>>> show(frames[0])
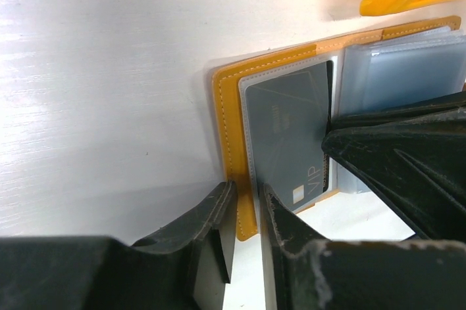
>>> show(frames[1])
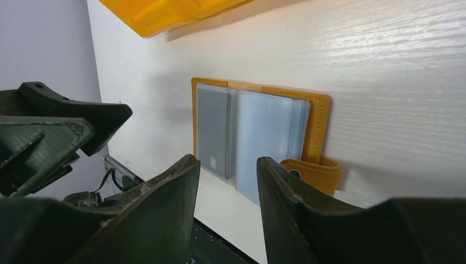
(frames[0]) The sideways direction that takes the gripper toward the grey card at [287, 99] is right.
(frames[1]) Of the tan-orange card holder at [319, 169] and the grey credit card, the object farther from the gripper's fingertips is the grey credit card.
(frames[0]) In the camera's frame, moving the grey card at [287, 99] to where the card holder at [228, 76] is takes 2.7 cm left, 0.6 cm up and 1.9 cm back.
